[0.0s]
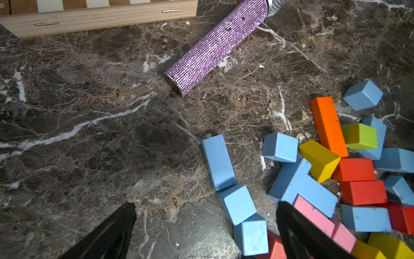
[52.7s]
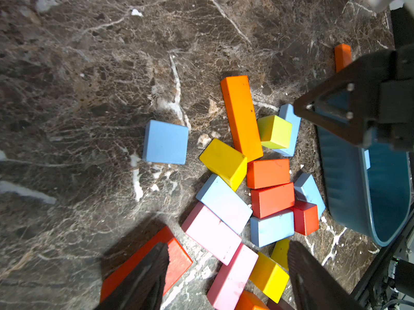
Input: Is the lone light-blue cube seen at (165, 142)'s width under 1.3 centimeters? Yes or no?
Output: no
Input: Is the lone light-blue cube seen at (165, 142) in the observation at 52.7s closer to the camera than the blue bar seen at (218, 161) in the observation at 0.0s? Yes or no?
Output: yes
